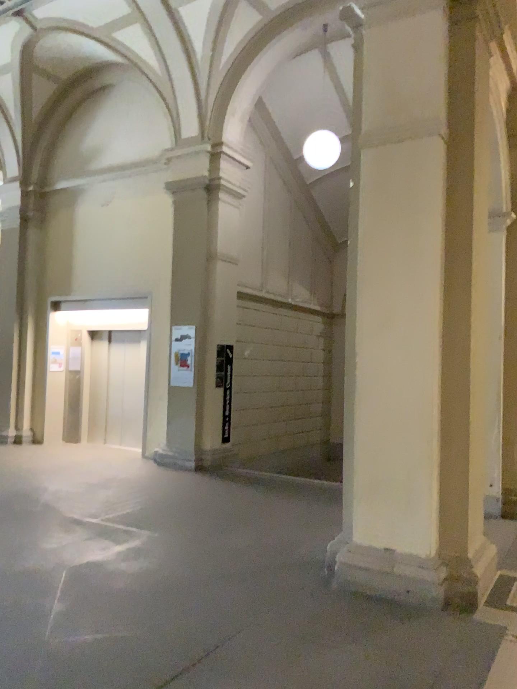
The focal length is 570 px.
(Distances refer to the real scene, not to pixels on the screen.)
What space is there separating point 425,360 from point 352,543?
1395mm

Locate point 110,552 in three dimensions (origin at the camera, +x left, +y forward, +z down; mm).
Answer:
(1165, 4480, 1634)

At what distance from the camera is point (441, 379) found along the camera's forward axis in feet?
12.8

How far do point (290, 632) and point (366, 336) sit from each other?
6.48 ft

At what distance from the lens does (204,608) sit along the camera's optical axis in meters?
3.52

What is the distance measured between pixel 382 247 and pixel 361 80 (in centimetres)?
135

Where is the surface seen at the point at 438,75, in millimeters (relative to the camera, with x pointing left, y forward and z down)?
(-1236, 3955, -1842)

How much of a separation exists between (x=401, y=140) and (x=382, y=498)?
2494 mm

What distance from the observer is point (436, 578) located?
376 cm

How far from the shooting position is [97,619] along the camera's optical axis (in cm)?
332

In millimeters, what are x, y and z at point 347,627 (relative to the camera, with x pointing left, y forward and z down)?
(-511, 3342, 1658)

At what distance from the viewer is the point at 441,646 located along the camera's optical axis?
3.14 metres

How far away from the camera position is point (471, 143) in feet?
13.7

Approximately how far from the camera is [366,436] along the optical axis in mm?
4074

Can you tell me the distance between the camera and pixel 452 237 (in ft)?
12.9

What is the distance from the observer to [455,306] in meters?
3.93

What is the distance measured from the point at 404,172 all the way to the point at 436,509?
232cm
